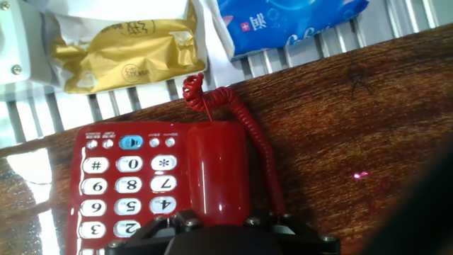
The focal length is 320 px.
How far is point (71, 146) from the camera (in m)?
0.33
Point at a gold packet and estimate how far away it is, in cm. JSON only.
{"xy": [120, 46], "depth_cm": 29.3}
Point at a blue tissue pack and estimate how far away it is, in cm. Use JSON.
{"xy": [283, 21], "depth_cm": 29.4}
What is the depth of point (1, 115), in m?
0.33
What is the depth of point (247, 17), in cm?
29.1
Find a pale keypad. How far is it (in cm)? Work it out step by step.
Pixel: (127, 185)
Edges: (115, 185), (141, 185)
Apparent size = 141 - 115 = 26 px
True size ≈ 2.3 cm
Depth = focal length * true size / apparent size = 320 * 2.3 / 26 = 28.3 cm
